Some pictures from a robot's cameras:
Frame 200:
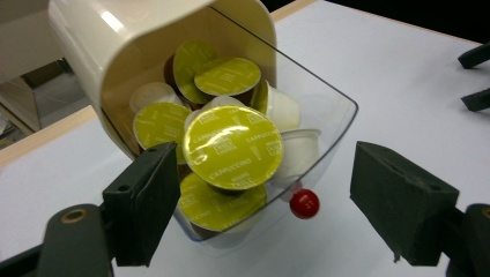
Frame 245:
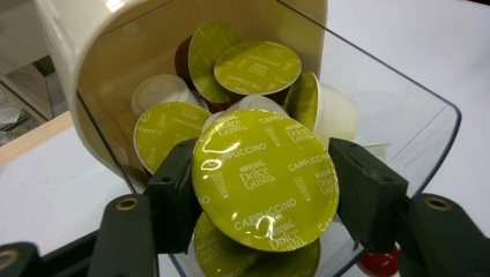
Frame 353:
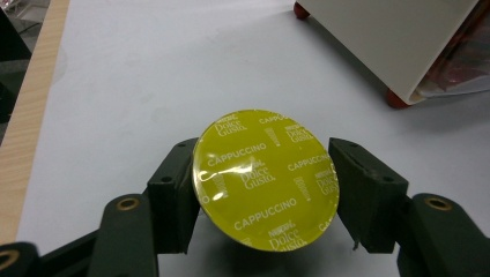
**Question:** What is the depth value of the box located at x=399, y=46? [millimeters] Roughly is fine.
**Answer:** 127mm

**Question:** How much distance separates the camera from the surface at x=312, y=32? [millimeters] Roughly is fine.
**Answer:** 214mm

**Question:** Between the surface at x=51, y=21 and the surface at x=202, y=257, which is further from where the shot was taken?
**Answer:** the surface at x=51, y=21

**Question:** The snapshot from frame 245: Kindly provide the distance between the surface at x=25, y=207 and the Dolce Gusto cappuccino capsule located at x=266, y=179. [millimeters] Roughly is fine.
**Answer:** 353mm

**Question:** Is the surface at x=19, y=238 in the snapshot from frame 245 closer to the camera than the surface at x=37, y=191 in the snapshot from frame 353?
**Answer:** no

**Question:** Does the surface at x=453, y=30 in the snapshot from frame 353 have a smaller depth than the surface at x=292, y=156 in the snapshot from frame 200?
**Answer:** yes

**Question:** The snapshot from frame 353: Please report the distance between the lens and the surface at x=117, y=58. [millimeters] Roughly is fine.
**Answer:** 192mm

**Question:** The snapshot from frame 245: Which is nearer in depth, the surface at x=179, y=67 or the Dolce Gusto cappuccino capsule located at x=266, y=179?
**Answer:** the Dolce Gusto cappuccino capsule located at x=266, y=179

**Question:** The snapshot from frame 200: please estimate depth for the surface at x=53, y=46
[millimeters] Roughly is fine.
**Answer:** 1309mm

